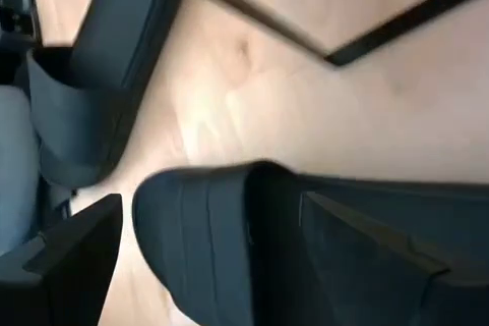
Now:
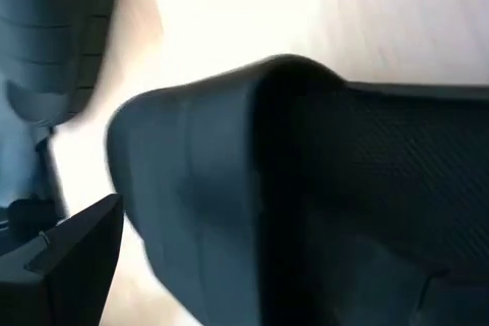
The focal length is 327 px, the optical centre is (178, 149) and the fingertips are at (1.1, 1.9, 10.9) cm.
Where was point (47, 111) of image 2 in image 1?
[78, 178]
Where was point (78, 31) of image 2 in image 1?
[115, 124]
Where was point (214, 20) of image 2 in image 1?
[212, 123]
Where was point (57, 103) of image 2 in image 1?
[89, 173]
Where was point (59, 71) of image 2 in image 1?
[95, 151]
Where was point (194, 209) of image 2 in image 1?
[211, 257]
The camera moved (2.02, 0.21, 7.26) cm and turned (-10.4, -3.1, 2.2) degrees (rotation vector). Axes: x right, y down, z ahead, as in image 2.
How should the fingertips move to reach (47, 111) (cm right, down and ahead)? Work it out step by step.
Same point in image 1: (78, 178)
Lens distortion: small
With the camera's turn undone = (78, 178) rotated by (10.4, 3.1, -2.2) degrees = (97, 122)
Disparity in x = 97 - 47 = 50 px
Pixels from centre = 97 - 178 = -81 px
Depth = (focal length * move right - pixels from centre * move ahead) / disparity = (327 * 2.02 - (-81) * 7.26) / 50 = (660.54 - (-588.06)) / 50 = 1248.6 / 50 = 25.0 cm
Right of the camera = (x - centre x) * depth / focal length = (47 - 178) * 25.0 / 327 = -10.0 cm
Down from the camera = (y - centre y) * depth / focal length = (111 - 149) * 25.0 / 327 = -2.9 cm
From the fingertips = (right, down, depth) - fingertips = (-10.0, -2.9, 25.0) - (1.1, 1.9, 10.9) = (-11.1, -4.8, 14.1) cm
Between the fingers? no
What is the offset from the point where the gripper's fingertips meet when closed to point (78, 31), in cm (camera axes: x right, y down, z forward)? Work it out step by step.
Same point in image 1: (115, 124)
Lens distortion: small
With the camera's turn undone = (115, 124) rotated by (10.4, 3.1, -2.2) degrees = (130, 65)
Disparity in x = 130 - 78 = 52 px
Pixels from centre = 130 - 178 = -48 px
Depth = (focal length * move right - pixels from centre * move ahead) / disparity = (327 * 2.02 - (-48) * 7.26) / 52 = (660.54 - (-348.48)) / 52 = 1009.02 / 52 = 19.4 cm
Right of the camera = (x - centre x) * depth / focal length = (78 - 178) * 19.4 / 327 = -5.9 cm
Down from the camera = (y - centre y) * depth / focal length = (31 - 149) * 19.4 / 327 = -7.0 cm
From the fingertips = (right, down, depth) - fingertips = (-5.9, -7.0, 19.4) - (1.1, 1.9, 10.9) = (-7.0, -8.9, 8.5) cm
Between the fingers? no
